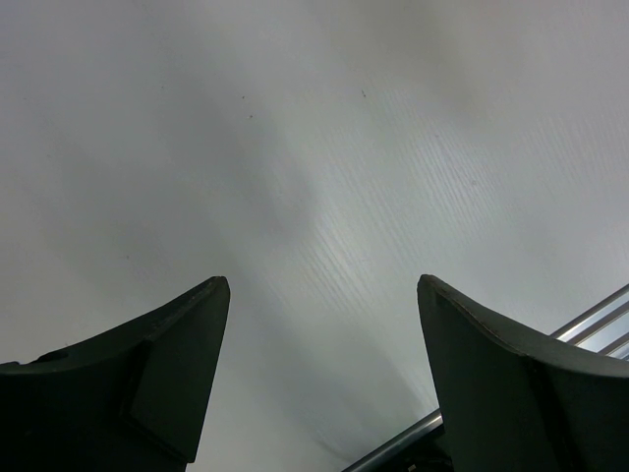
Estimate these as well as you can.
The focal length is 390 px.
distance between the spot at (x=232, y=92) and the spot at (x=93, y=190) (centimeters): 12.1
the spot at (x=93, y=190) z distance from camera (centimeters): 27.1
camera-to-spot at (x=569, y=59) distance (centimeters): 30.9
